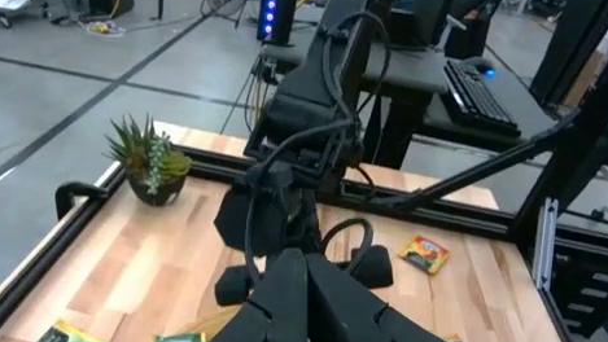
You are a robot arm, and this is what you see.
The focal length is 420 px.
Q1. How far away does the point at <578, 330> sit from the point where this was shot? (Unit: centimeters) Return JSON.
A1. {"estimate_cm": 86.1}

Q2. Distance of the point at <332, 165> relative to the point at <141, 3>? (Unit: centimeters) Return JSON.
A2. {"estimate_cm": 512.9}

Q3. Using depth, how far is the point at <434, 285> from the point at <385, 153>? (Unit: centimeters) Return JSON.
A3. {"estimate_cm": 52.0}

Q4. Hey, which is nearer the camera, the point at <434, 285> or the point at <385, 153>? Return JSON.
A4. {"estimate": "point at <434, 285>"}

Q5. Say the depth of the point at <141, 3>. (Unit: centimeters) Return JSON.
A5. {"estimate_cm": 476.4}

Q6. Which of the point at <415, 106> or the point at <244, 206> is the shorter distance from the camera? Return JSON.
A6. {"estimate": "point at <244, 206>"}

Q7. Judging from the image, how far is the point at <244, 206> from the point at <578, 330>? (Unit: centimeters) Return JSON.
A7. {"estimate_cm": 84.3}

